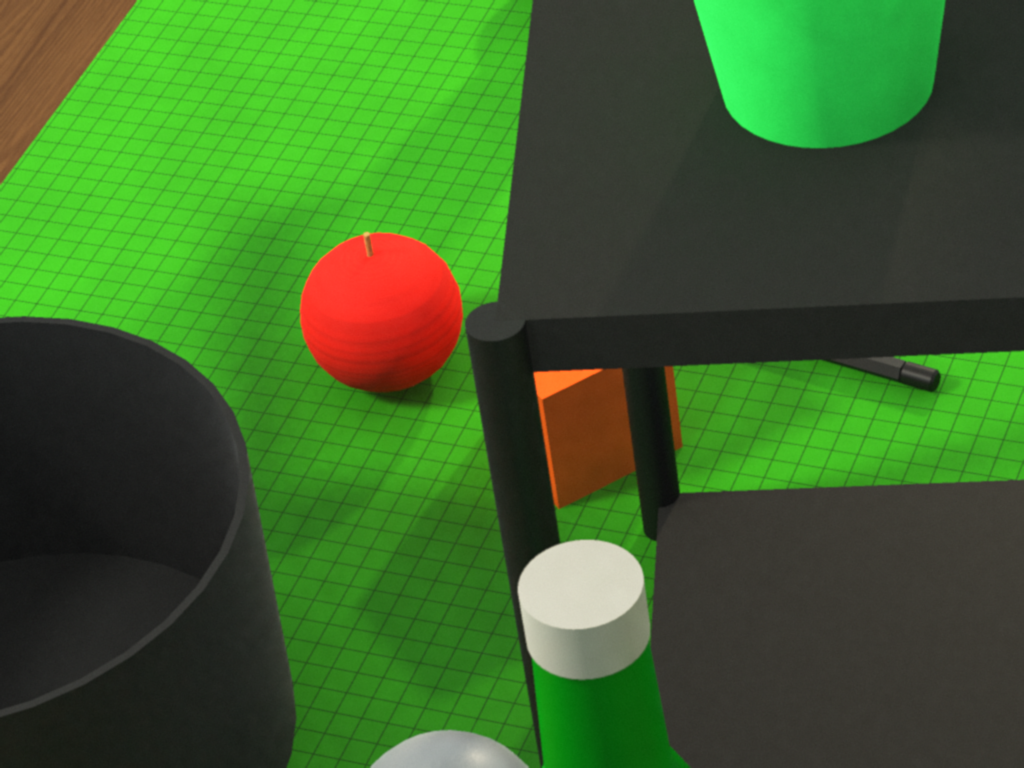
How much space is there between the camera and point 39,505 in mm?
1279

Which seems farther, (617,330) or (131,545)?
(131,545)

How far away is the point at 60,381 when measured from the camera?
4.060ft

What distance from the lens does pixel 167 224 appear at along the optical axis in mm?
1444

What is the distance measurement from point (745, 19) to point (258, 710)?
392mm

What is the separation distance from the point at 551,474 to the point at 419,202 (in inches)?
7.82

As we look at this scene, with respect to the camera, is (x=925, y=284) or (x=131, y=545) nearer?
(x=925, y=284)

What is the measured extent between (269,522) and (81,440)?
8.5 centimetres

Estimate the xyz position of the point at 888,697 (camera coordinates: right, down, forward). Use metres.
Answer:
(0.127, 0.106, 1.171)

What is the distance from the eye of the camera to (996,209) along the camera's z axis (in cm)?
86.3

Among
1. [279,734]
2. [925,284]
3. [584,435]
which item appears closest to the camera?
[925,284]

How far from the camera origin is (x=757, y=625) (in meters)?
1.204

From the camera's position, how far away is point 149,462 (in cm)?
124.7

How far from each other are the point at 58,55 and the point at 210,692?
1.944 m

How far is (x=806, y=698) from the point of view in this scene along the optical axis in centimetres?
117.5

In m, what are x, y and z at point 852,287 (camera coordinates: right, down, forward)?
(0.083, -0.024, 0.847)

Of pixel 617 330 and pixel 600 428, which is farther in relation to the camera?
pixel 600 428

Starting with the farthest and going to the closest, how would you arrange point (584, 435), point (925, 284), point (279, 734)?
point (584, 435) → point (279, 734) → point (925, 284)

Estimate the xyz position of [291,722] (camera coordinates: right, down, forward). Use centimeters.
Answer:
(-7.7, 11.8, 121.1)

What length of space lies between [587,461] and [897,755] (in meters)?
0.188

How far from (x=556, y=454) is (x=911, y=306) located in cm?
43.8

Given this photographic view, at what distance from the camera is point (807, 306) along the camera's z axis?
0.844 m

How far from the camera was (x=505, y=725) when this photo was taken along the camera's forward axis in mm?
1207
